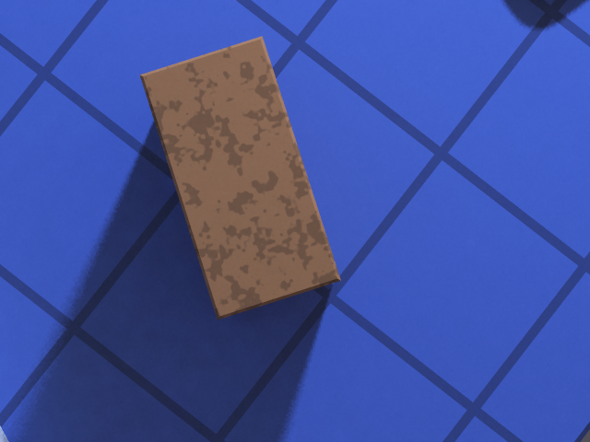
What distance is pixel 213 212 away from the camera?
33.8 centimetres

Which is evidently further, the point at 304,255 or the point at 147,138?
the point at 147,138

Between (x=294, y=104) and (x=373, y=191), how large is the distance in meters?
0.037

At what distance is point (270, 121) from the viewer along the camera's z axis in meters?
0.339

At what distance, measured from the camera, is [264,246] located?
338mm

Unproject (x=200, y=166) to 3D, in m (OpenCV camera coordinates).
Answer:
(-0.025, -0.015, 0.339)

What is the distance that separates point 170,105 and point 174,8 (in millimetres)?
69

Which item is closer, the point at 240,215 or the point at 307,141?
the point at 240,215

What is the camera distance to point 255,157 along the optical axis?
33.9 cm

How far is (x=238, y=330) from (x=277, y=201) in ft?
0.227

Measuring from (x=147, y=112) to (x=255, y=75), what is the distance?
0.067 meters

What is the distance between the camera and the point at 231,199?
338mm

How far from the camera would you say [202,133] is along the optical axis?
33.9 cm

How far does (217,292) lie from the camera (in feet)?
1.107

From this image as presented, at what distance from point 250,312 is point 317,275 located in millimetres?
62

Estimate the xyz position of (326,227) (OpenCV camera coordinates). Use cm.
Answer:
(1.0, 0.2, 39.5)

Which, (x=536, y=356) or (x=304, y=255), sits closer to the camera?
(x=304, y=255)

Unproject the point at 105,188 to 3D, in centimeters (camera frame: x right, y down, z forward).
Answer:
(-5.9, -1.0, 39.6)

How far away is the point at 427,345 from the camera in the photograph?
394 mm

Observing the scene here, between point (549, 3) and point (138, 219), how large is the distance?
0.477 feet

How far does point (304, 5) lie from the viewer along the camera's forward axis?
39.8cm
